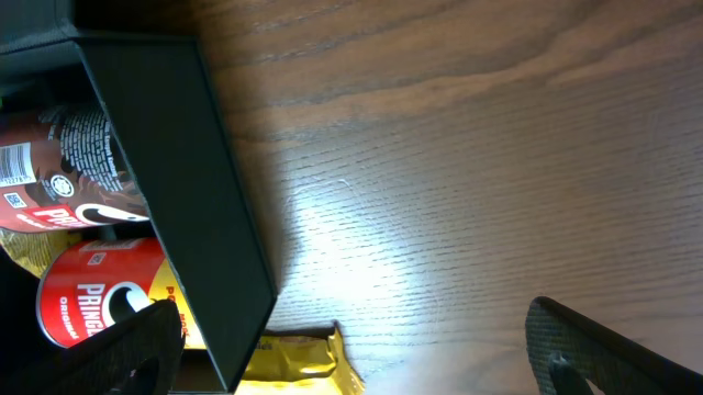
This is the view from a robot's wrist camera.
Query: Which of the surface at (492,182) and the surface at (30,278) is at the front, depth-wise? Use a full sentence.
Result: Between the surface at (492,182) and the surface at (30,278), the one that comes first in depth is the surface at (492,182).
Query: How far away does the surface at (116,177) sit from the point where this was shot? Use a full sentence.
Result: Along the camera's viewing axis, the surface at (116,177) is 15.4 cm out.
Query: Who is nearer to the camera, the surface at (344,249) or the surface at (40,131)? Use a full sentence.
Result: Comparing how far the surface at (344,249) and the surface at (40,131) are from the camera, the nearer is the surface at (40,131).
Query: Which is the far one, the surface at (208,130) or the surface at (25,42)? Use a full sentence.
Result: Depth comparison of the surface at (208,130) and the surface at (25,42): the farther is the surface at (208,130).
